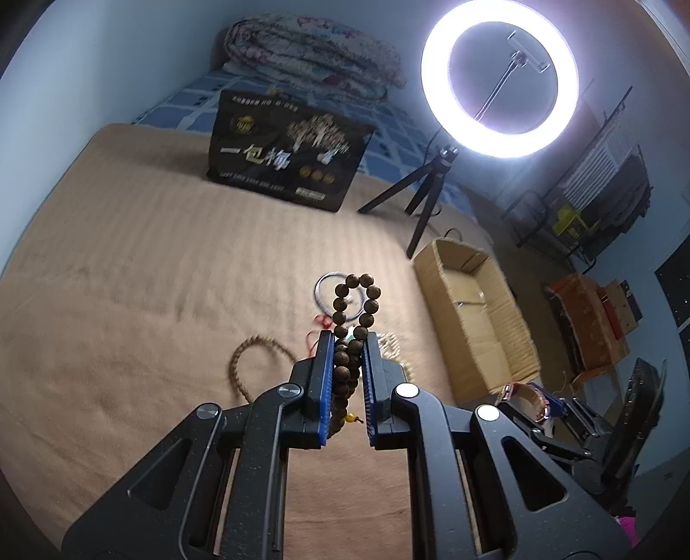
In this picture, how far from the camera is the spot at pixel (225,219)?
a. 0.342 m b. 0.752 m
a
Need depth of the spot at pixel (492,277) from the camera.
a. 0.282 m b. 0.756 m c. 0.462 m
c
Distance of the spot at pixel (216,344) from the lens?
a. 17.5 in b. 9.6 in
b
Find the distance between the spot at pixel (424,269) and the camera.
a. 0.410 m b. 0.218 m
a
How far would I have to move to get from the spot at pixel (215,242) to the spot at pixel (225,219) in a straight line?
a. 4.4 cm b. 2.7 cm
a
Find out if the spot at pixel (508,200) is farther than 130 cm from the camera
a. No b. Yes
b
